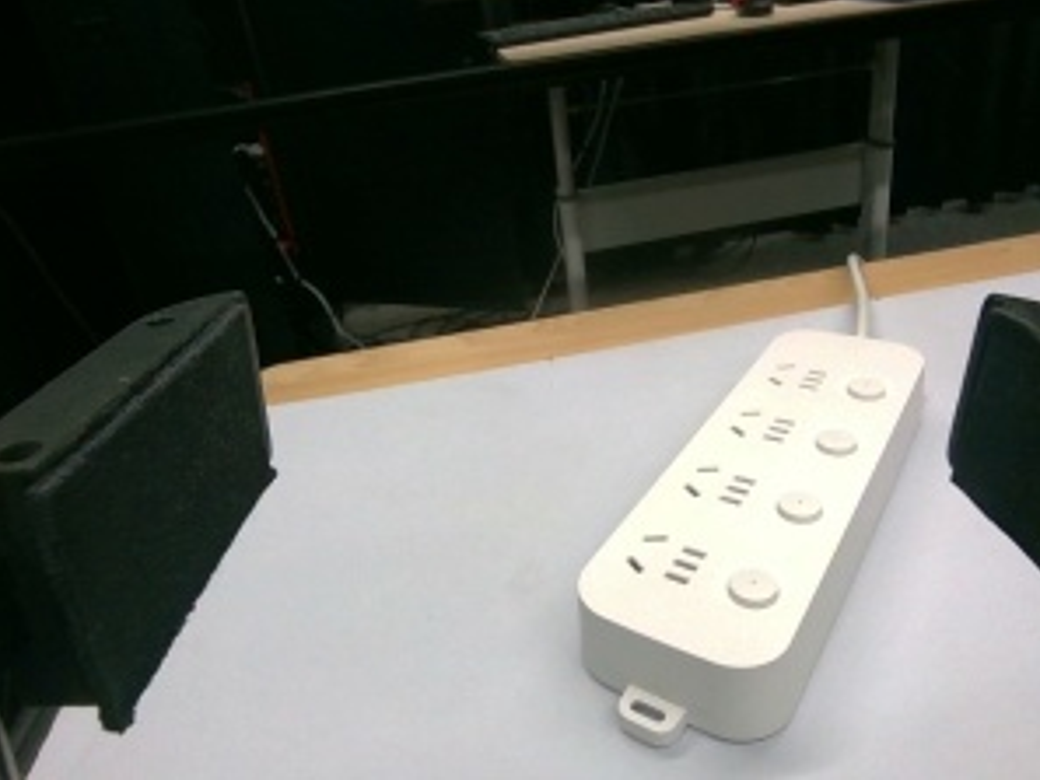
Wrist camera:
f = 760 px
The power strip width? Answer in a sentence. Measured across, the power strip comes to 7.5 centimetres.
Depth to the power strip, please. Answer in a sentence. Looking through the camera, the power strip is about 25.7 centimetres away.
